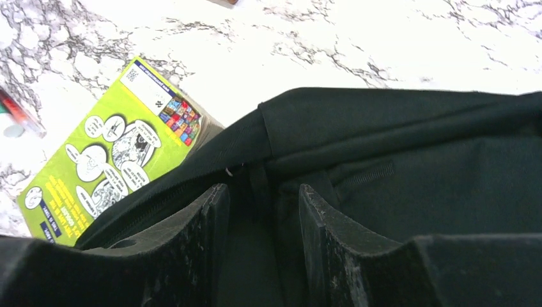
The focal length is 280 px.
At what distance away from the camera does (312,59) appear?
281 millimetres

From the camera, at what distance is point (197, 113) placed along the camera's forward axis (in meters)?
0.24

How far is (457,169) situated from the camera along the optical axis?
209mm

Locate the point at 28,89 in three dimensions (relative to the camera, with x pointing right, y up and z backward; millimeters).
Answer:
(-294, 80, -330)

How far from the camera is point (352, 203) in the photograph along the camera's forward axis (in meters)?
0.21

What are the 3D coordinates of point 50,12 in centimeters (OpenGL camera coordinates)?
(-27.5, 17.7, -34.0)

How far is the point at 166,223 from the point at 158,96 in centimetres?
20.7

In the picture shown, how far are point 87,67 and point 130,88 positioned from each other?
91 millimetres

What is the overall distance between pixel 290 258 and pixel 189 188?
0.09 metres

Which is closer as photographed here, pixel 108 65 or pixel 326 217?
pixel 326 217

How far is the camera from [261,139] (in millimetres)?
172

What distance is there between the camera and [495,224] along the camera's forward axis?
20.4cm

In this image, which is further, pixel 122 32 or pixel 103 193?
pixel 122 32

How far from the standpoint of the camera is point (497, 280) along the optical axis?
0.03m

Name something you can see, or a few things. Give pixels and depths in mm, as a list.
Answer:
- bag [415, 166]: 209 mm

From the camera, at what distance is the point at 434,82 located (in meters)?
0.26

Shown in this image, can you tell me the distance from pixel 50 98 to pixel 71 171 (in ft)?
0.38
